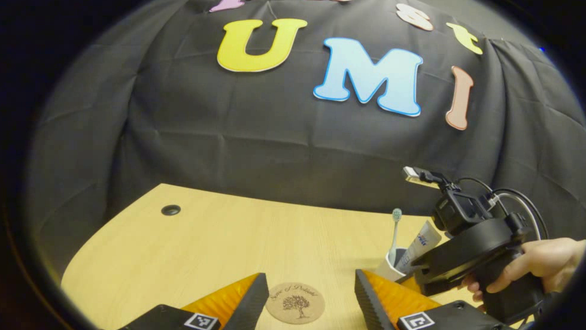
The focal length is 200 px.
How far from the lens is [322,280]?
300 millimetres

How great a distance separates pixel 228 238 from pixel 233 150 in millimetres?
410

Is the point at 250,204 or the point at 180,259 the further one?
the point at 250,204

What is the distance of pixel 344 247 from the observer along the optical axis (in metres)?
0.42

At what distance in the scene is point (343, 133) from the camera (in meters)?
0.67

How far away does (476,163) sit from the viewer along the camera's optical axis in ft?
2.00

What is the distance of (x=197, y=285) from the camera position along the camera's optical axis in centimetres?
24.1

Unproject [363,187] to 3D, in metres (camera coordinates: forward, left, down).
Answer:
(0.711, -0.275, 0.095)

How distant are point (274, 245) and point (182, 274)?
0.22m

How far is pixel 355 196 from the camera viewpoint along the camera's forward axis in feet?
2.37

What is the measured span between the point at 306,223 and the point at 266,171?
0.971 feet

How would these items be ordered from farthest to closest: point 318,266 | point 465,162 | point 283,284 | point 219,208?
point 465,162
point 219,208
point 318,266
point 283,284

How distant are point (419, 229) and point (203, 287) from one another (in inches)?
26.23

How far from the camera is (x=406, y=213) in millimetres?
721

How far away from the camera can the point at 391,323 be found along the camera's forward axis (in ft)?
0.17

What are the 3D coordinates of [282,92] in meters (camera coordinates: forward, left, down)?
(0.664, 0.045, -0.305)

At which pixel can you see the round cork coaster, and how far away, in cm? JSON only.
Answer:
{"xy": [295, 303], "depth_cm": 23.7}

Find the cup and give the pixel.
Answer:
(392, 263)

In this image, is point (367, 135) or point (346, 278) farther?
point (367, 135)
